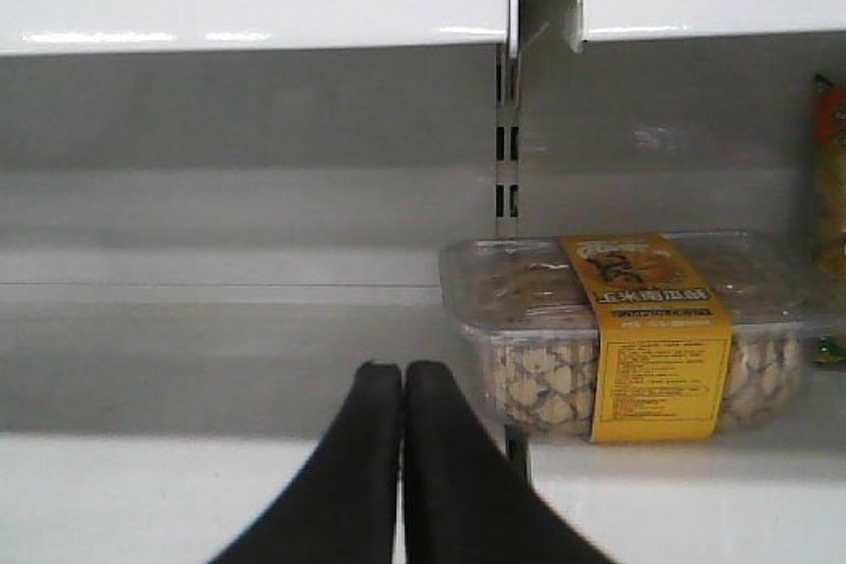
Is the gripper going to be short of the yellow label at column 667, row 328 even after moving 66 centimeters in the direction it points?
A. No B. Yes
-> A.
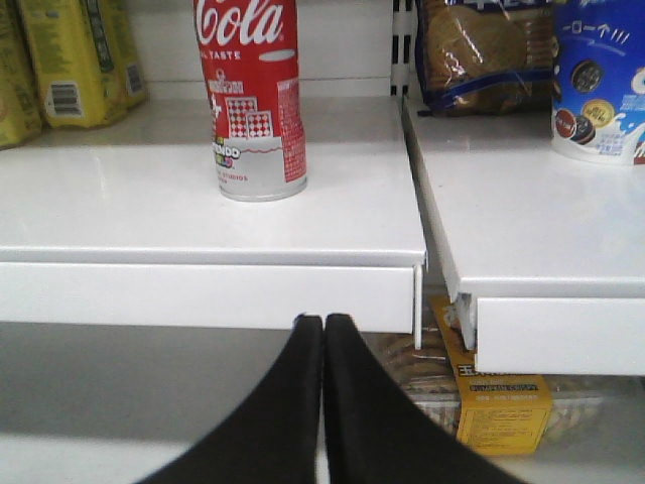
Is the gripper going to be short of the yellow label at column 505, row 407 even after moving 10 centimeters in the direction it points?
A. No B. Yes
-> B.
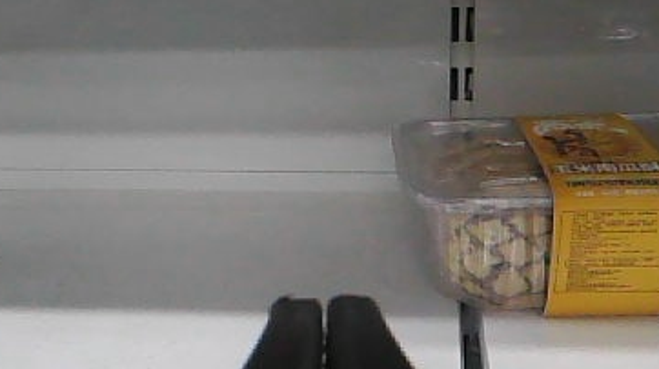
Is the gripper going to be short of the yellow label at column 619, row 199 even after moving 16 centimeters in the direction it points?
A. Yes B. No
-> A.
